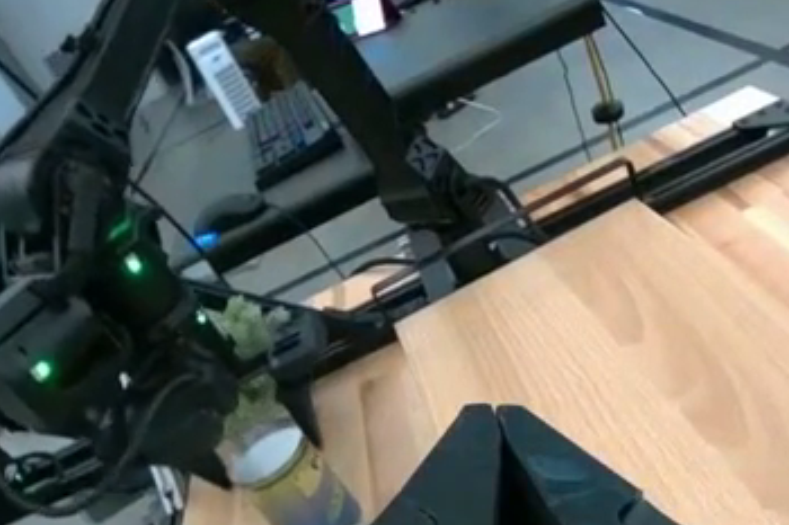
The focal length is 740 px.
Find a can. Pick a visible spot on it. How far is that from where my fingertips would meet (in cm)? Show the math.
Where the fingertips would meet: pixel (502, 432), depth ≈ 10.9 cm
Can: pixel (305, 501), depth ≈ 52.4 cm
Forward = object depth - fingertip depth = 52.4 - 10.9 = 41.5 cm
Right of the fingertips ≈ -10.0 cm
Down from the fingertips ≈ 12.0 cm
Straight-line distance = sqrt(forward^2 + right^2 + down^2) = sqrt(41.5^2 + (-10.0)^2 + 12.0^2) = 44.3 cm
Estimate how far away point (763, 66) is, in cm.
280.2
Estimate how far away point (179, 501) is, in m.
0.72
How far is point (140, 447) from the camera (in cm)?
44.2
